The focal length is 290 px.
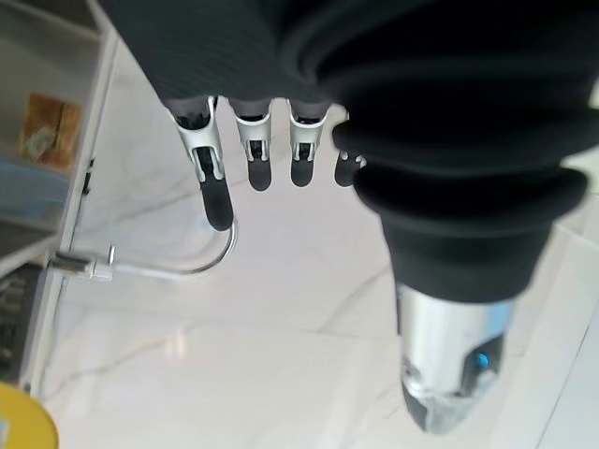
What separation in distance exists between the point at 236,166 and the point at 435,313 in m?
0.683

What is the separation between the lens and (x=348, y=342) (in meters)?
0.923

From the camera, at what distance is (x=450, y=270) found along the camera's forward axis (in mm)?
61

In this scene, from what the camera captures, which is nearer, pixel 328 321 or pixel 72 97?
pixel 72 97

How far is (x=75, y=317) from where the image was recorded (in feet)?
2.082

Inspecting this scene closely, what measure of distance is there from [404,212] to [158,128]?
0.694 m

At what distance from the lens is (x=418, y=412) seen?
86 mm

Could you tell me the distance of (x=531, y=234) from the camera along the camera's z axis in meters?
0.057

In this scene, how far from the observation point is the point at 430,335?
0.070m

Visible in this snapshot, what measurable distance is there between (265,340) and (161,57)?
0.823 meters

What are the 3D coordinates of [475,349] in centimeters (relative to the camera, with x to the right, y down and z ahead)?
(4.1, 2.6, 7.0)

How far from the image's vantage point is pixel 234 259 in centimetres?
73.6

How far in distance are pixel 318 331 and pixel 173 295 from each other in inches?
16.61

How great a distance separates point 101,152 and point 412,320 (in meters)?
0.710

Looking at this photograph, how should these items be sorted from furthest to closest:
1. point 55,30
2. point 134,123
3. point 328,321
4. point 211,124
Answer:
point 328,321
point 134,123
point 55,30
point 211,124

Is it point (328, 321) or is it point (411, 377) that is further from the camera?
point (328, 321)

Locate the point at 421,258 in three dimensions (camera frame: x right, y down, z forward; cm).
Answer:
(2.5, 0.4, 6.3)

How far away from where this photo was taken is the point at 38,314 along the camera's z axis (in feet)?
1.652

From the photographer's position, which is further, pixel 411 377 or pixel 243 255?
pixel 243 255

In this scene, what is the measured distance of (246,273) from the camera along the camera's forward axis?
755mm

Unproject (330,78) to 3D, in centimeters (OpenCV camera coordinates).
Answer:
(0.5, -3.4, 6.0)

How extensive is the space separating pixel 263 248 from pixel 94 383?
0.504m

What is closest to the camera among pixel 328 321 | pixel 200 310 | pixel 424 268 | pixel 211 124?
pixel 424 268
